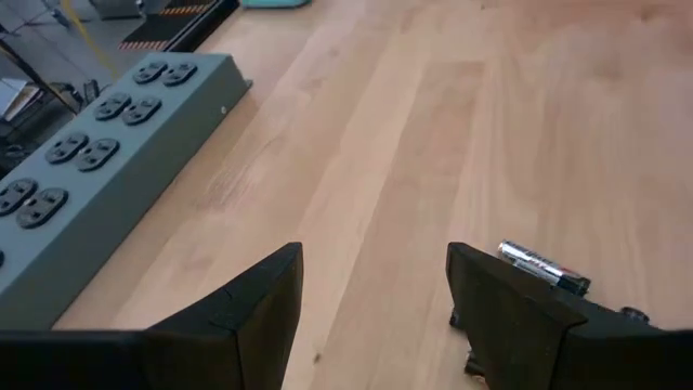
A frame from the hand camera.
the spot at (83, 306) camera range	23.1 cm
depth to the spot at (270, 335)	7.1 cm
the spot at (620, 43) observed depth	27.0 cm
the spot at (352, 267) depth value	20.3 cm
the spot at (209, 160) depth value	29.7 cm
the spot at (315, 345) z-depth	18.0 cm
